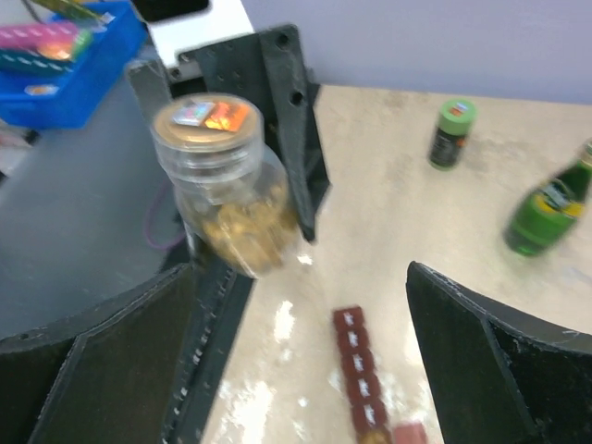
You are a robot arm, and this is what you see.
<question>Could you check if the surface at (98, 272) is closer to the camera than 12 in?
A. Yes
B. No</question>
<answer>B</answer>
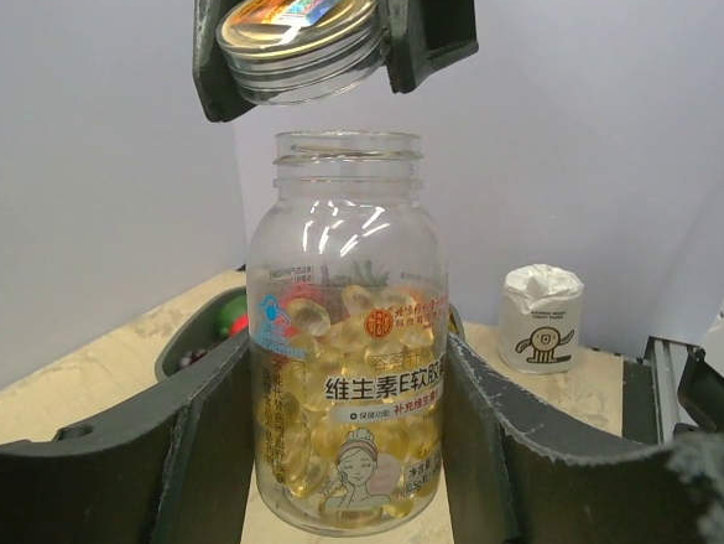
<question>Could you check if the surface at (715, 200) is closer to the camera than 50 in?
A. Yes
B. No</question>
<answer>A</answer>
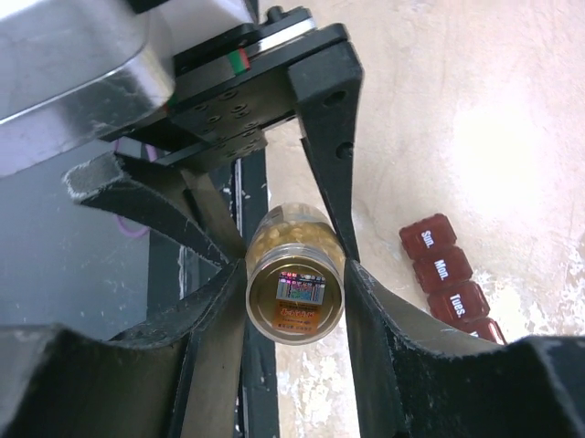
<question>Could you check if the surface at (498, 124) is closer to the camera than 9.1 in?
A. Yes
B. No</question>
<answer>B</answer>
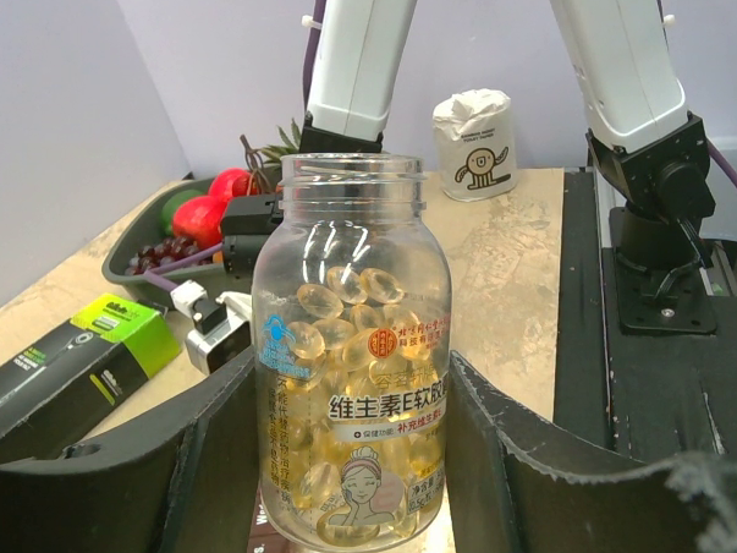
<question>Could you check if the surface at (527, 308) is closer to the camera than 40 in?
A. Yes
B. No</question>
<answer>A</answer>
